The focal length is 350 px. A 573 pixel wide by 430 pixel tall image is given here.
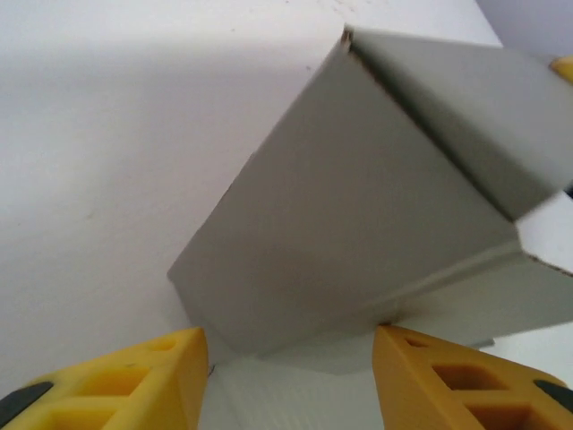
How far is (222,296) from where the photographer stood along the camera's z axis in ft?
0.37

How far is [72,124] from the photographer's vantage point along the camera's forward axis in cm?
13.7

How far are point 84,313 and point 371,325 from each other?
94 millimetres

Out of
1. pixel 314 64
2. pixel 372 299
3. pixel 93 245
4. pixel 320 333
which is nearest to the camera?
pixel 372 299

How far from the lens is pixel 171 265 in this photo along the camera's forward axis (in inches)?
5.50

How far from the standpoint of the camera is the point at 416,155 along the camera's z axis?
0.06 metres

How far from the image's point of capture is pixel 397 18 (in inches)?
13.36

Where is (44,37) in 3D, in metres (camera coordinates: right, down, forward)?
(-0.098, -0.073, 0.142)

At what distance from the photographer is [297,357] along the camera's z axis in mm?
132

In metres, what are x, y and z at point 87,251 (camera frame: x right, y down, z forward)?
(-0.070, 0.013, 0.125)

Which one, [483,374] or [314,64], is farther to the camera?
[314,64]

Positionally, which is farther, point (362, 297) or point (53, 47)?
point (53, 47)

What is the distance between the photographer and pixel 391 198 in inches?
2.47

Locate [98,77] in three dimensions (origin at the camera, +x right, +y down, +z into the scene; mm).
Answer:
(-79, -59, 150)

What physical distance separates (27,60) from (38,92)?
14 millimetres

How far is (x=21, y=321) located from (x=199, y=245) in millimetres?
61

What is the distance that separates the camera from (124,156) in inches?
5.69

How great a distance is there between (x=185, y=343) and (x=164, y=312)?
0.06m

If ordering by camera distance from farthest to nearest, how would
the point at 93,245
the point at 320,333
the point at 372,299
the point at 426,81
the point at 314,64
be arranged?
the point at 314,64 > the point at 93,245 > the point at 320,333 > the point at 372,299 > the point at 426,81

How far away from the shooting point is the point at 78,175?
132mm

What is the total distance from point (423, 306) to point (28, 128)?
145mm

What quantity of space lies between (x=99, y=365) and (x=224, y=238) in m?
0.04

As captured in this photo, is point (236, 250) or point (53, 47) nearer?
point (236, 250)
